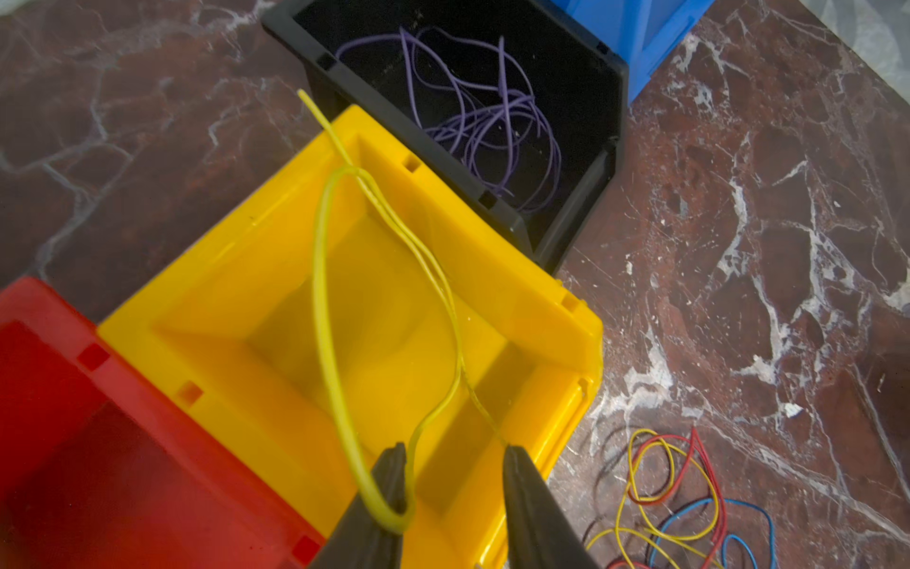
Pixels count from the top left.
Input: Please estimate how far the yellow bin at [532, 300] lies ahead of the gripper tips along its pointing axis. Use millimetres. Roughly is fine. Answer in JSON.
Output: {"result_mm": 64}
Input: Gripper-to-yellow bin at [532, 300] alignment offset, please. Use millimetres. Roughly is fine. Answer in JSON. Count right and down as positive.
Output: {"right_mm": 36, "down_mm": -15}
